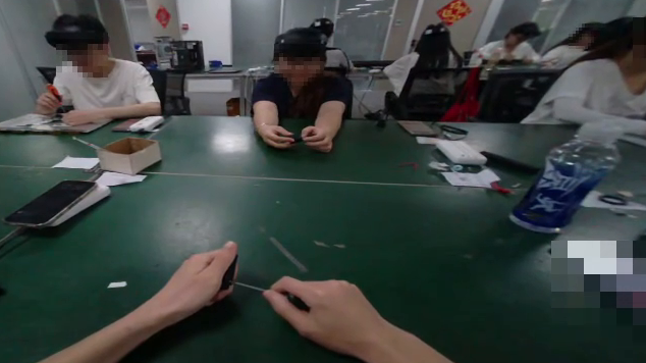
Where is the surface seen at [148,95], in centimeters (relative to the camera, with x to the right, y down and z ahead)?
(-72.7, -48.5, 118.9)

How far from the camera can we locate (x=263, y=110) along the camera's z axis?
3.489ft

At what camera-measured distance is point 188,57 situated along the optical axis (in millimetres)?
2819

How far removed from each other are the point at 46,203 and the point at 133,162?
0.773 feet

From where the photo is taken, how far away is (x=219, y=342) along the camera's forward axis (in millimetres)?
312

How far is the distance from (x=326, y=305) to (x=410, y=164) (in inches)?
24.78

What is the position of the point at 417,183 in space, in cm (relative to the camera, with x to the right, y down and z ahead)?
(19.5, 0.5, 78.4)

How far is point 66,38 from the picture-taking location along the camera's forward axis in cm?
96.6

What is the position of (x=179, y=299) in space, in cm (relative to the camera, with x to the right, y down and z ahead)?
(-14.2, 15.8, 29.4)

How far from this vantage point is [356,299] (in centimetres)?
34.3

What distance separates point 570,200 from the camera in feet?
1.979

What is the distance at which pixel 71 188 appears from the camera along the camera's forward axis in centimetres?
49.0

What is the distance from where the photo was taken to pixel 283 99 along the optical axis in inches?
49.58

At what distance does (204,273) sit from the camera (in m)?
0.322

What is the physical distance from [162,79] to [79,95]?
39.1 centimetres

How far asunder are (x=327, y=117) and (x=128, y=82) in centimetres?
89.0
